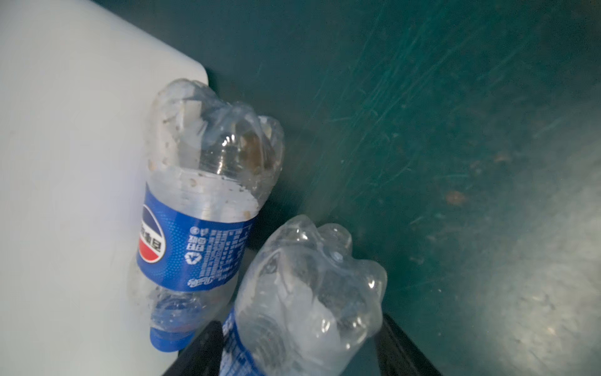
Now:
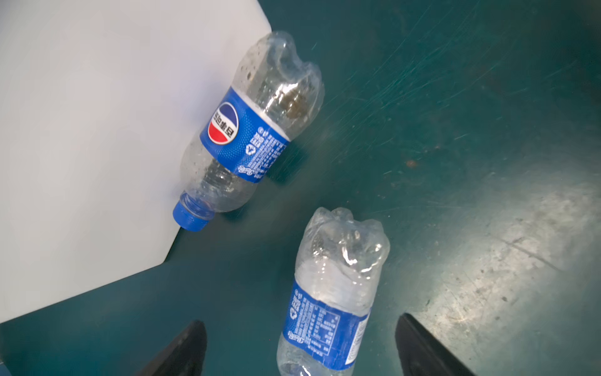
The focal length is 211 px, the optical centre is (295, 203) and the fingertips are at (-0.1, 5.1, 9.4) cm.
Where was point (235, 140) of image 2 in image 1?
[167, 254]
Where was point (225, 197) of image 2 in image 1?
[197, 314]
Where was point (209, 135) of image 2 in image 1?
[141, 255]
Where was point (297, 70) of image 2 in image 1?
[215, 128]
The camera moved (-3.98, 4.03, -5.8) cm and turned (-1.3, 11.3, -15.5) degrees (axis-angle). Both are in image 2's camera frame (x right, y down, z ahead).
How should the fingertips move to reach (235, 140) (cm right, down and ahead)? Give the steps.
In image 1: (167, 254)
Lens distortion: small
Corrected for the turn = (167, 254) rotated by (1.3, -11.3, 15.5) degrees = (92, 209)
Parallax in x = 92 - 235 = -143 px
Pixels from centre = 92 - 295 = -203 px
Depth = (focal length · move right - pixels from centre · move ahead) / parallax = (211 · (-3.98) - (-203) · (-5.8)) / (-143) = (-839.78 - 1177.4) / (-143) = -2017.18 / (-143) = 14.1 cm
Right of the camera ≈ -4.1 cm
Down from the camera ≈ -3.9 cm
Offset = (right, down, depth) - fingertips = (-4.1, -3.9, 14.1) - (-0.1, 5.1, 9.4) = (-4.0, -9.0, 4.7) cm
Between the fingers? no
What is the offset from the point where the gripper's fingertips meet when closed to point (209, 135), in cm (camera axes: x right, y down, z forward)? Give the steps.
In image 1: (141, 255)
Lens distortion: small
Corrected for the turn = (141, 255) rotated by (1.3, -11.3, 15.5) degrees = (56, 202)
Parallax in x = 56 - 209 = -153 px
Pixels from centre = 56 - 295 = -239 px
Depth = (focal length · move right - pixels from centre · move ahead) / parallax = (211 · (-3.98) - (-239) · (-5.8)) / (-153) = (-839.78 - 1386.2) / (-153) = -2225.98 / (-153) = 14.5 cm
Right of the camera ≈ -6.0 cm
Down from the camera ≈ -4.4 cm
Offset = (right, down, depth) - fingertips = (-6.0, -4.4, 14.5) - (-0.1, 5.1, 9.4) = (-5.9, -9.5, 5.1) cm
Between the fingers? no
